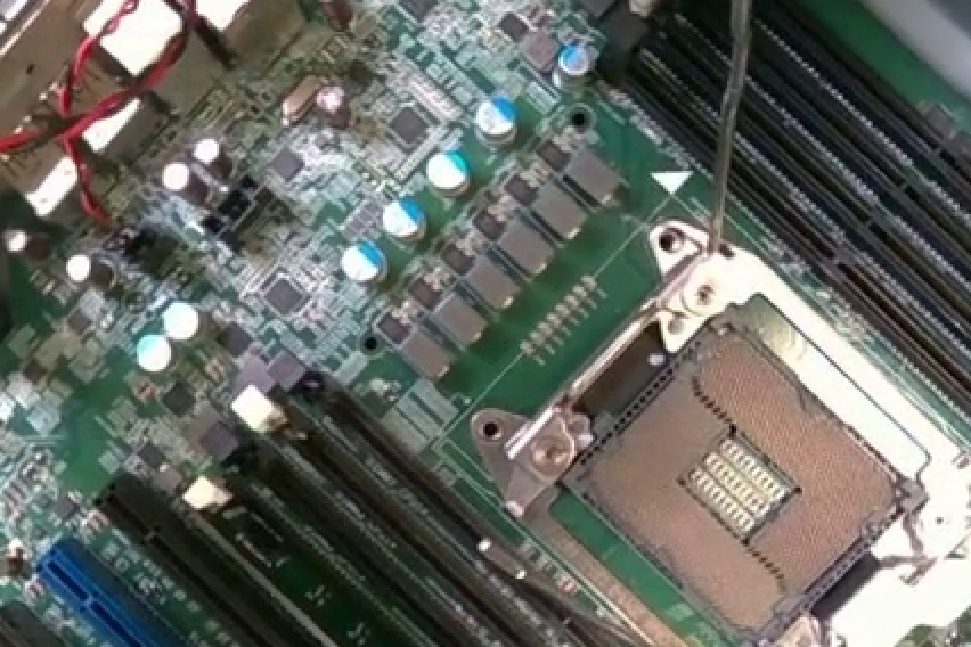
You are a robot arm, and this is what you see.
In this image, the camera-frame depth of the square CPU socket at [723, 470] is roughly 20 centimeters.
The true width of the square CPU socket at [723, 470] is 6 centimeters.
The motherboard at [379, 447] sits 20 centimeters from the camera.
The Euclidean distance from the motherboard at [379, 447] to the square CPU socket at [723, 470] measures 8 centimeters.
